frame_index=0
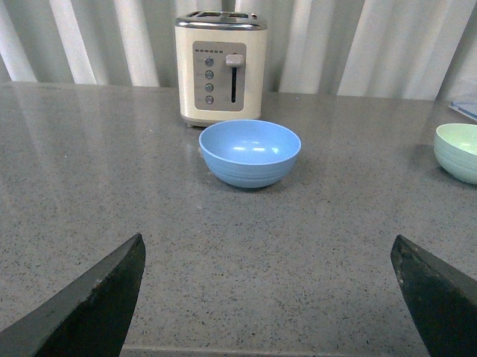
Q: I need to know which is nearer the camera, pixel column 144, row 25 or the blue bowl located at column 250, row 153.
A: blue bowl located at column 250, row 153
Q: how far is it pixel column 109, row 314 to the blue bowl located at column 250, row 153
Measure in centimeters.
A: 38.5
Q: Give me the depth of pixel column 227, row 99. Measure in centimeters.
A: 49.9
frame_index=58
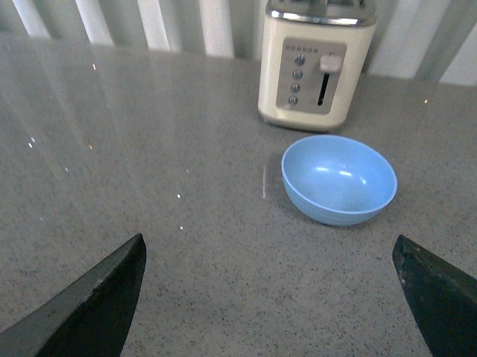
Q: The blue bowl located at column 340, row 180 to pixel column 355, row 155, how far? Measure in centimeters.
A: 3.8
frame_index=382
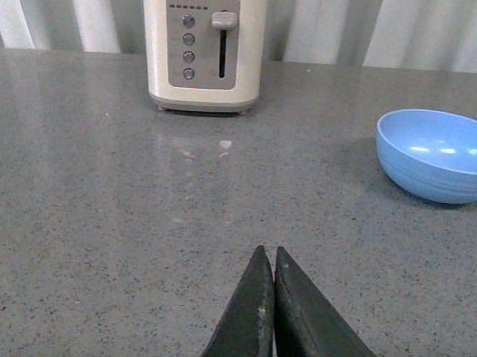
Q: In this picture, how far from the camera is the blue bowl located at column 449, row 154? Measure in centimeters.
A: 43.0
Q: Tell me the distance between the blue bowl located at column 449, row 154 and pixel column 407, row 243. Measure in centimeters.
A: 14.8
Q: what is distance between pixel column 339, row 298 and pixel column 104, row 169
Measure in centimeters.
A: 26.2
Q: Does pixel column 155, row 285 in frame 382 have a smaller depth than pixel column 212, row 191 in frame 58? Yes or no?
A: yes
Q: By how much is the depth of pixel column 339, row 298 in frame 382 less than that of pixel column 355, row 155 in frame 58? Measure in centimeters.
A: 11.3
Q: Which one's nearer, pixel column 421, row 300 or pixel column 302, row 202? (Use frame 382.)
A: pixel column 421, row 300
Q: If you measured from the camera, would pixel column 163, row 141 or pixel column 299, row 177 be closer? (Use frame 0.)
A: pixel column 299, row 177
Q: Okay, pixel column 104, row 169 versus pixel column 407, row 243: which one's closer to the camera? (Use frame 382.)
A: pixel column 407, row 243
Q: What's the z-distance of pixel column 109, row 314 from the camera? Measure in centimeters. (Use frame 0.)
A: 7.7
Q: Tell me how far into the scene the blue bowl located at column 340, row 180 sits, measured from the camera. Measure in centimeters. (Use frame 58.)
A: 40.5
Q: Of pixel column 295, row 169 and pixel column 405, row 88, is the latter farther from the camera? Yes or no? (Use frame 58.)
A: yes
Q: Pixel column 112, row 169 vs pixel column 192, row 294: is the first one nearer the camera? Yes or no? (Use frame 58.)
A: no
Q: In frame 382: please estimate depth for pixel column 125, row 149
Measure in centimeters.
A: 44.8
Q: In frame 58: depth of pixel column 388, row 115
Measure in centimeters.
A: 54.8
